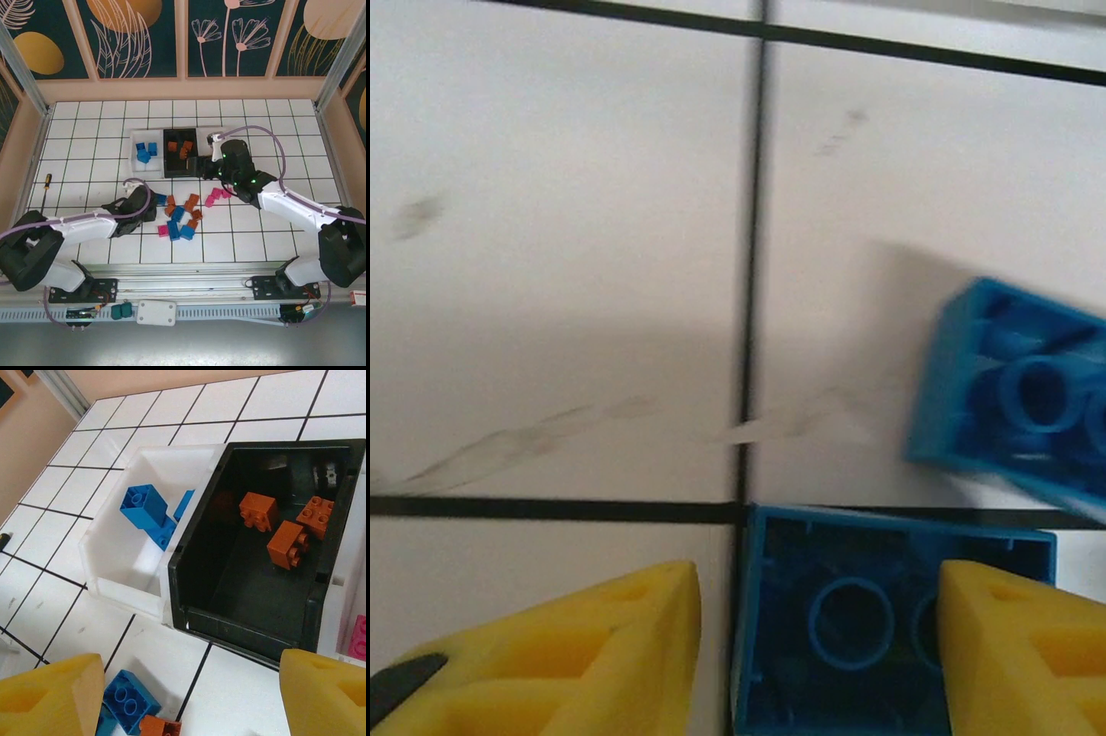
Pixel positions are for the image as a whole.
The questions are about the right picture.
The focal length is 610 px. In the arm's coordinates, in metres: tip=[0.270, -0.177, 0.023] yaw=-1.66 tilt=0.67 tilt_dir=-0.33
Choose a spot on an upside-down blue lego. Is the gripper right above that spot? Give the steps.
Upside-down blue lego: at (839, 613)
Spot straight below the gripper: (805, 584)
Error right in the picture ≈ 0.005 m
Error up in the picture ≈ -0.005 m
Picture right, in the arm's axes = (cos(yaw), sin(yaw)) = (cos(-1.66), sin(-1.66)) = (-0.089, -0.996)
Picture up, in the arm's axes = (-sin(yaw), cos(yaw)) = (0.996, -0.089)
Move = error right × picture right + error up × picture up = 0.005 × (-0.089, -0.996) + (-0.005) × (0.996, -0.089) = (-0.005, -0.005) m
New position = tip + move = (0.270, -0.177) + (-0.005, -0.005) = (0.265, -0.182) m
Length of the move = √((-0.005)² + (-0.005)²) = 0.007 m
Lined up (within 0.02 m)? 0.007 < 0.02, so yes
